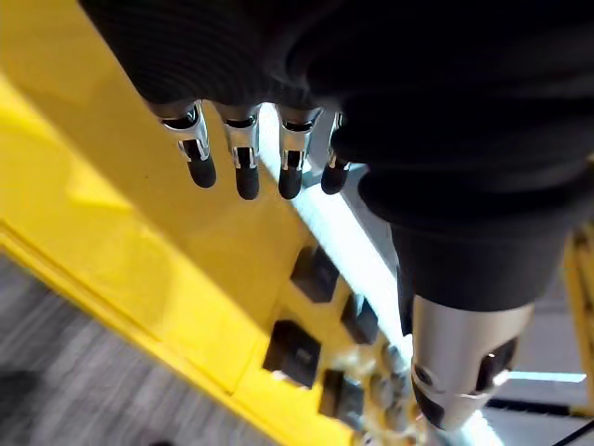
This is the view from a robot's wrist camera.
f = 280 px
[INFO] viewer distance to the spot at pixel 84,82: 37 centimetres
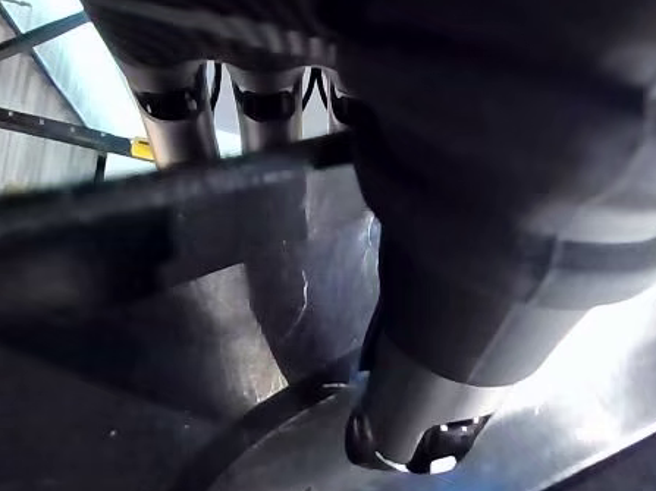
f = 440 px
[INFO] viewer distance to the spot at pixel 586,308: 6 centimetres
